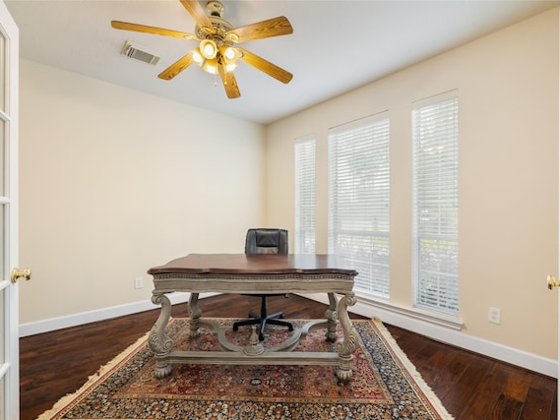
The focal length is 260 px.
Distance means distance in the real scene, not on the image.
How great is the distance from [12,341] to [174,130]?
286 cm

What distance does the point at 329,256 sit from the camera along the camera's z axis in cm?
225

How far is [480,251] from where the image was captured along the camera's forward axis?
2090 mm

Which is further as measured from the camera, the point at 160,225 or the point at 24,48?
the point at 160,225

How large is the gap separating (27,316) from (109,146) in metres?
1.86

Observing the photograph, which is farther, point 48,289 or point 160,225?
point 160,225

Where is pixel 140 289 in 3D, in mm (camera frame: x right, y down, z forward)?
(-1674, 959, 3133)

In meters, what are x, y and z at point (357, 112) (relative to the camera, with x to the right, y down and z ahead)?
(0.93, -1.16, 3.02)

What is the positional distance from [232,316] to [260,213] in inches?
70.9

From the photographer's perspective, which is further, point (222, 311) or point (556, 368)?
point (222, 311)

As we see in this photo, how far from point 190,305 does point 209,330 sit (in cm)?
29

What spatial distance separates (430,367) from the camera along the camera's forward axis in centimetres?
189

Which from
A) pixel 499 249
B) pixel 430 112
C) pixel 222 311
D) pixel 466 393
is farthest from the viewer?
pixel 222 311

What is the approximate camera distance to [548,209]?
178cm

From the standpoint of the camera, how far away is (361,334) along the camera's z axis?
241 cm

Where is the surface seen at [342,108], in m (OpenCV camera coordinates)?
(0.79, -1.27, 3.19)

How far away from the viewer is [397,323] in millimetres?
2603

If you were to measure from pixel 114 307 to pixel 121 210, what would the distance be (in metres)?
1.10

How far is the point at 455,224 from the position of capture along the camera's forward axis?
2.26m

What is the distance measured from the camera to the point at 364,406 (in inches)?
58.9

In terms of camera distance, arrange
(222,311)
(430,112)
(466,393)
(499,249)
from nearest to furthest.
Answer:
(466,393) → (499,249) → (430,112) → (222,311)

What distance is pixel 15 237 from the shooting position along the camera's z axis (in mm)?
1085

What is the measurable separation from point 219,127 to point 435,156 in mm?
2853
